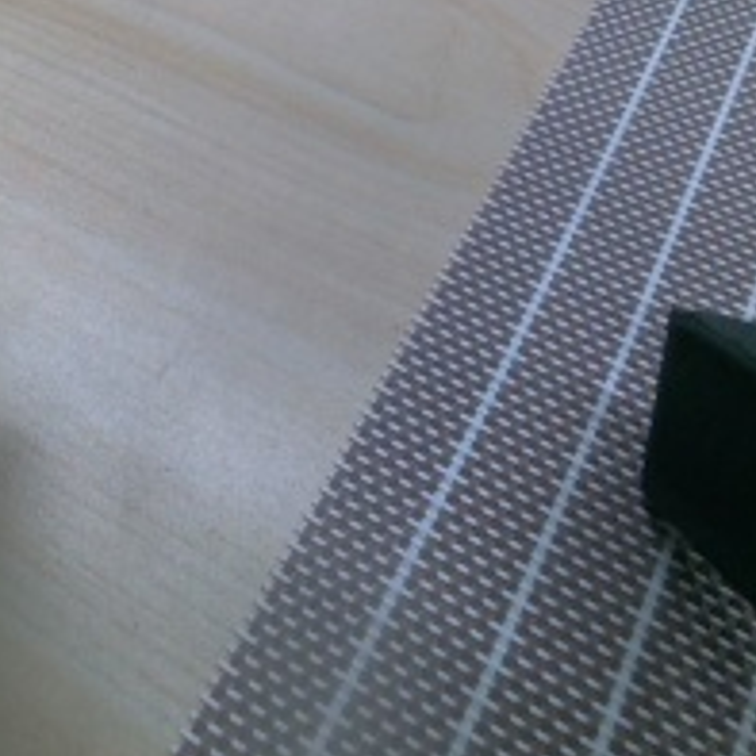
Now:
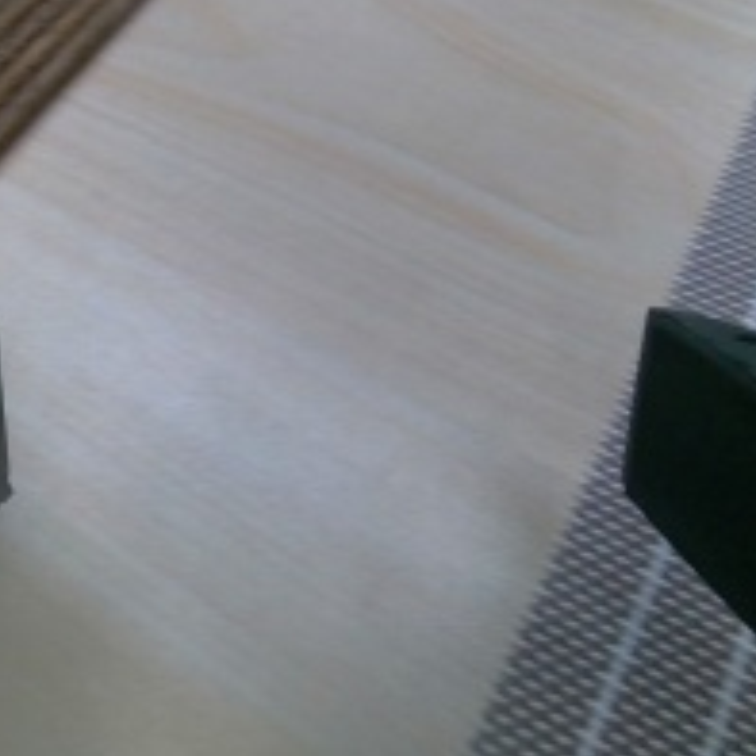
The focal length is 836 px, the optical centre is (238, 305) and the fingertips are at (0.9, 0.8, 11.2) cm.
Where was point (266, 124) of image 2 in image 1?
[76, 7]
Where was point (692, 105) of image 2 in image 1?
out of view
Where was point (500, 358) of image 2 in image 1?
[306, 246]
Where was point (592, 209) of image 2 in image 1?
[420, 94]
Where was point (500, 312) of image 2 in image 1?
[311, 199]
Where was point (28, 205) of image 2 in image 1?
out of view
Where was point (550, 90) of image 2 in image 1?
out of view
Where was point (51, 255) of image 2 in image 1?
out of view
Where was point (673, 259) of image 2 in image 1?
[503, 144]
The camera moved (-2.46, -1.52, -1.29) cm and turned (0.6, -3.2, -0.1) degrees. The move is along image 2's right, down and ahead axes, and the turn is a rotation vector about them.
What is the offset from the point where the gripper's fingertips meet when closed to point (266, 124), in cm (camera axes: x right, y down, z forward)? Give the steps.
Match in image 1: (76, 7)
Lens distortion: small
Without the rotation = (76, 7) rotated by (-0.6, 3.2, 0.1) degrees = (125, 19)
Shift in x = 125 − 266 = -141 px
Pixels from centre = 125 − 238 = -113 px
Depth = (focal length × move right − pixels from centre × move ahead) / shift = (836 × (-2.46) − (-113) × (-1.29)) / (-141) = (-2056.56 − 145.77) / (-141) = -2202.33 / (-141) = 15.6 cm
Right of the camera = (x − centre x) × depth / focal length = (266 − 238) × 15.6 / 836 = 0.5 cm
Down from the camera = (y − centre y) × depth / focal length = (124 − 305) × 15.6 / 836 = -3.4 cm
Offset = (right, down, depth) − fingertips = (0.5, -3.4, 15.6) − (0.9, 0.8, 11.2) = (-0.4, -4.2, 4.4) cm
If I closed now, would that point be between the fingertips? no
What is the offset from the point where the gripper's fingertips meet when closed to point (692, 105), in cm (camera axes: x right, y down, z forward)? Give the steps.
Match in image 1: out of view, so can't triangulate
Depth ≈ 15.2 cm
Right of the camera = (x − centre x) × depth / focal length = (692 − 238) × 15.2 / 836 = 8.3 cm
Down from the camera = (y − centre y) × depth / focal length = (105 − 305) × 15.2 / 836 = -3.6 cm
Offset = (right, down, depth) − fingertips = (8.3, -3.6, 15.2) − (0.9, 0.8, 11.2) = (7.4, -4.4, 4.0) cm
If I closed now, would that point be between the fingertips? no
